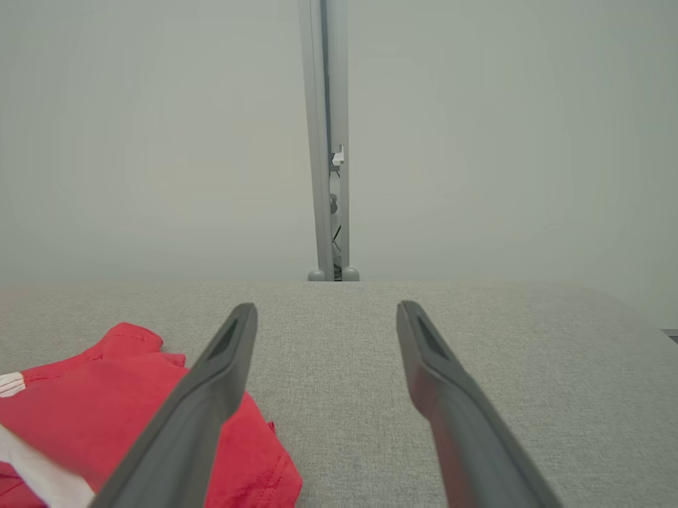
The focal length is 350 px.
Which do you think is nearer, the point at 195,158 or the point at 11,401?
the point at 11,401

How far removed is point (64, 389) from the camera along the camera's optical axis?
19.3cm

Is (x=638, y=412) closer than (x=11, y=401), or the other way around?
(x=11, y=401)

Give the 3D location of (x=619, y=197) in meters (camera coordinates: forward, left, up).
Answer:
(0.700, -0.543, 0.109)

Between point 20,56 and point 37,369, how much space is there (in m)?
0.654

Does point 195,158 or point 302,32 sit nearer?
point 302,32

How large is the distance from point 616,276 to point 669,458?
65.8 centimetres

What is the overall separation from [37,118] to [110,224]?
234 mm

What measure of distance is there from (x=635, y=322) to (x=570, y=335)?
95 millimetres

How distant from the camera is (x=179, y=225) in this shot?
2.427 feet

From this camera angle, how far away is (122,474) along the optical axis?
0.173 feet

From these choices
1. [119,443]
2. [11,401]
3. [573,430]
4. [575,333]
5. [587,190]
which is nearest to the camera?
[119,443]

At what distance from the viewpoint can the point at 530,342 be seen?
1.131 ft

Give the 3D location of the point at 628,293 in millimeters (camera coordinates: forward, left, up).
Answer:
(777, -635, -88)

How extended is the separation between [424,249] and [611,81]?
42.6 cm

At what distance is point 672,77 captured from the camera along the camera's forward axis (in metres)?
0.617

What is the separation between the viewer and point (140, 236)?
75.0 centimetres

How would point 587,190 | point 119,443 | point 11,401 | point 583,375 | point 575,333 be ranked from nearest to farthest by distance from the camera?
point 119,443, point 11,401, point 583,375, point 575,333, point 587,190

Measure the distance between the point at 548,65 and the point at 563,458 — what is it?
63.5cm

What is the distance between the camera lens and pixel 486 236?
2.436 ft

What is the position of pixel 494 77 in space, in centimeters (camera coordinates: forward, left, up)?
(63.1, -26.6, 30.3)

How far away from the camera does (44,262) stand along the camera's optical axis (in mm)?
772

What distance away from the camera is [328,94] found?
0.666 metres
